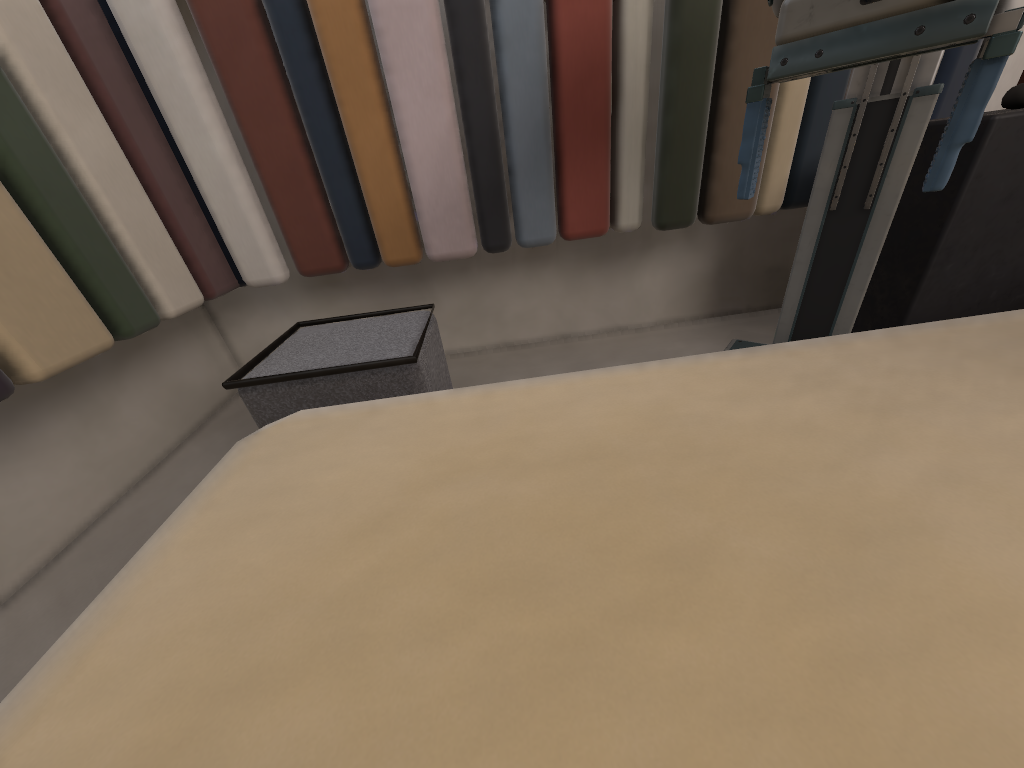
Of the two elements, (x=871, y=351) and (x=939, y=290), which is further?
(x=939, y=290)

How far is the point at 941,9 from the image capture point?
22.4 cm

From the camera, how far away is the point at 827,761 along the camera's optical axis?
124 millimetres

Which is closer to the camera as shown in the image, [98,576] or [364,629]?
[364,629]

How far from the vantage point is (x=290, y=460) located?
30.2 centimetres

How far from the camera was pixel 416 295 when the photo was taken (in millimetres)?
1945

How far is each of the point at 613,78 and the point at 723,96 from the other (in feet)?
1.18

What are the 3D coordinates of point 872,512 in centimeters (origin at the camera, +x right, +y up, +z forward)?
(19.5, -7.0, 20.0)

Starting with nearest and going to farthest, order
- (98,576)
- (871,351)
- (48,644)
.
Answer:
(871,351) < (48,644) < (98,576)

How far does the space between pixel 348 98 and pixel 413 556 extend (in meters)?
1.44

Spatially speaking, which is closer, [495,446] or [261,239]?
[495,446]

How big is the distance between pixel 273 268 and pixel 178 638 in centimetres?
148.9

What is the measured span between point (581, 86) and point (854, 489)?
1426 mm

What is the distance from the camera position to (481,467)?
0.27 metres

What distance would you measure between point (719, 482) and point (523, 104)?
4.491 feet

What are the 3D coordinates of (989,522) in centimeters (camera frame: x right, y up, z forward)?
(24.2, -7.0, 18.7)

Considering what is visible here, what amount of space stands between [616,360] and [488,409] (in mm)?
1595

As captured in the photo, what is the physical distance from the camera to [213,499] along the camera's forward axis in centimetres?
27.5

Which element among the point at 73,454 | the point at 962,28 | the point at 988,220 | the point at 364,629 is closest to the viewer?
the point at 364,629

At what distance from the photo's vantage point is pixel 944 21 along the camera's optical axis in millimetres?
225

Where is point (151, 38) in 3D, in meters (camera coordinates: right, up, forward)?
(-1.013, 0.971, 1.038)

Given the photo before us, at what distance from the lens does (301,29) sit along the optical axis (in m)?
1.09

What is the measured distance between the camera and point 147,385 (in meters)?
1.55
